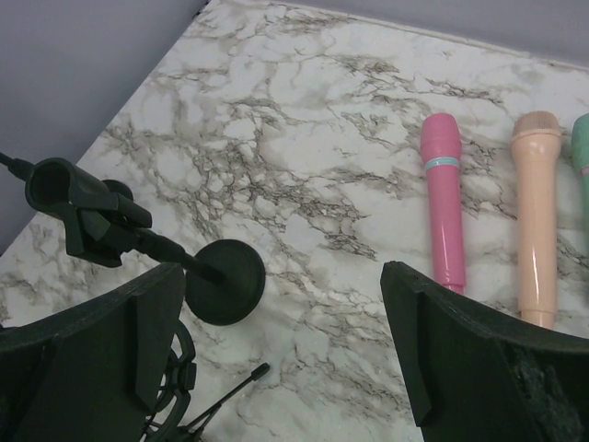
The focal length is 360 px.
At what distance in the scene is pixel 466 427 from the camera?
0.078 metres

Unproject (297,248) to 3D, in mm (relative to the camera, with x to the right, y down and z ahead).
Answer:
(1, 31, 452)

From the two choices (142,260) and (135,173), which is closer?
(142,260)

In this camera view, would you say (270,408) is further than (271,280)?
No

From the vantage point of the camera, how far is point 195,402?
0.418 metres

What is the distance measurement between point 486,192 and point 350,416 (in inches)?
11.23

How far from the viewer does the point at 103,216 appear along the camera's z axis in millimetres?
253

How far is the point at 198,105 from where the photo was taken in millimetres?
605

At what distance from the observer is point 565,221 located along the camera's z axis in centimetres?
37.3

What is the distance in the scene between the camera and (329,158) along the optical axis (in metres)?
0.488

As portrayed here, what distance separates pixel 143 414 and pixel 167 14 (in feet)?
2.590

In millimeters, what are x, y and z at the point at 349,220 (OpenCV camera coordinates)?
(64, -3, 446)

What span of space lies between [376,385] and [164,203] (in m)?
0.387

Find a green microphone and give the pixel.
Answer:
(582,138)

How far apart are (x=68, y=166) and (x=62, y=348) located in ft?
0.818

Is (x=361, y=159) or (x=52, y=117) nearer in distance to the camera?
(x=361, y=159)

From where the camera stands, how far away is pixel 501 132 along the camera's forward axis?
0.430 meters

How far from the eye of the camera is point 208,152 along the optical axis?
1.830 ft
